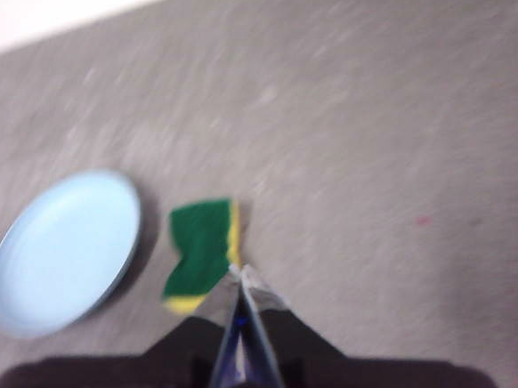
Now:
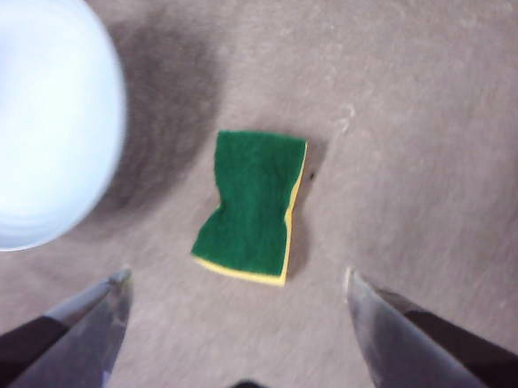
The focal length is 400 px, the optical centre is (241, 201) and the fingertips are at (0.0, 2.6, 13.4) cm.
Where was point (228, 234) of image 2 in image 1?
[187, 275]
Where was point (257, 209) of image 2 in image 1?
[204, 252]
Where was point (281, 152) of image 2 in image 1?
[215, 210]
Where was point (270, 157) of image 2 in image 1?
[207, 216]
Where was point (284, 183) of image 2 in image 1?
[222, 230]
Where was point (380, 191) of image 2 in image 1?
[294, 222]
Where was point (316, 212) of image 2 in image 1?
[255, 248]
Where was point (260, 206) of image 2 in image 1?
[206, 249]
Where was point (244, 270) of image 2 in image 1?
[201, 293]
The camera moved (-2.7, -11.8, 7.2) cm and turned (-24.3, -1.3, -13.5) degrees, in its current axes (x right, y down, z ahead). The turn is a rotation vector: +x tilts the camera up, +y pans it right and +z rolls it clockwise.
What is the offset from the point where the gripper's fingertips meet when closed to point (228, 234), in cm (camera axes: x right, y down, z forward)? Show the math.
Match in image 1: (187, 275)
Lens distortion: small
Corrected for the turn = (187, 275) rotated by (24.3, 1.3, 13.5) degrees = (200, 90)
Disparity in y = 90 - 234 = -144 px
Pixels from centre = 90 - 201 = -111 px
Depth = (focal length * move down - pixels from centre * move ahead) / disparity = (400 * (-11.8) - (-111) * 7.2) / (-144) = (-4720 - (-799.2)) / (-144) = -3920.8 / (-144) = 27.2 cm
Right of the camera = (x - centre x) * depth / focal length = (228 - 241) * 27.2 / 400 = -0.9 cm
Down from the camera = (y - centre y) * depth / focal length = (234 - 201) * 27.2 / 400 = 2.2 cm
From the fingertips = (right, down, depth) - fingertips = (-0.9, 2.2, 27.2) - (0.0, 2.6, 13.4) = (-0.9, -0.4, 13.8) cm
Between the fingers? no
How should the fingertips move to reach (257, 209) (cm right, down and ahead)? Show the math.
Match in image 1: (204, 252)
Lens distortion: small
Corrected for the turn = (204, 252) rotated by (24.3, 1.3, 13.5) degrees = (221, 71)
Disparity in y = 71 - 209 = -138 px
Pixels from centre = 71 - 201 = -130 px
Depth = (focal length * move down - pixels from centre * move ahead) / disparity = (400 * (-11.8) - (-130) * 7.2) / (-138) = (-4720 - (-936)) / (-138) = -3784 / (-138) = 27.4 cm
Right of the camera = (x - centre x) * depth / focal length = (257 - 241) * 27.4 / 400 = 1.1 cm
Down from the camera = (y - centre y) * depth / focal length = (209 - 201) * 27.4 / 400 = 0.5 cm
From the fingertips = (right, down, depth) - fingertips = (1.1, 0.5, 27.4) - (0.0, 2.6, 13.4) = (1.1, -2.1, 14.0) cm
Between the fingers? no
